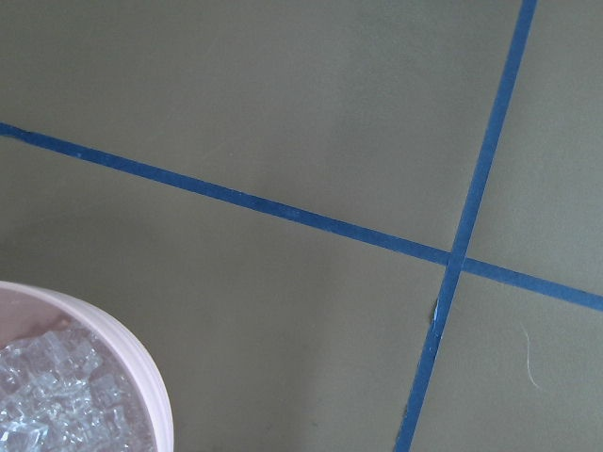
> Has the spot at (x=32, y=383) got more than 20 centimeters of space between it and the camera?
Yes.
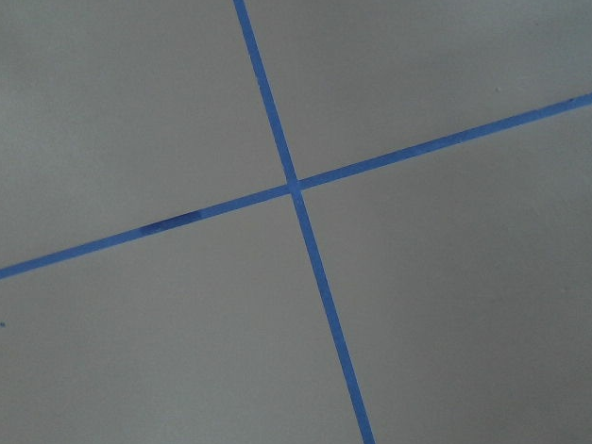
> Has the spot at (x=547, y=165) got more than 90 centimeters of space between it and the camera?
No.
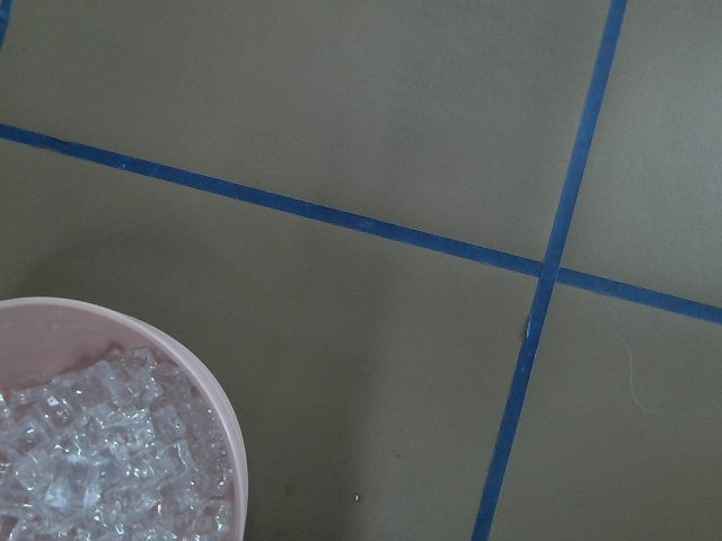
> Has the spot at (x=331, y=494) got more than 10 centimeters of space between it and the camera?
Yes.
